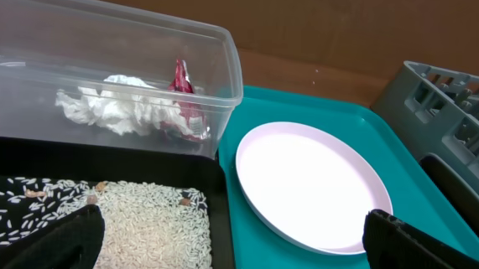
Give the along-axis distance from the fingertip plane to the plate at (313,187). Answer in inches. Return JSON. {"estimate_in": 7.2}
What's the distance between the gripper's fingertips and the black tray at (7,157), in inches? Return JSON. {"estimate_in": 9.5}
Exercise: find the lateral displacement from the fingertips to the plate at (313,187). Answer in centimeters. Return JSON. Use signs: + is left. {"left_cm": -9.2}
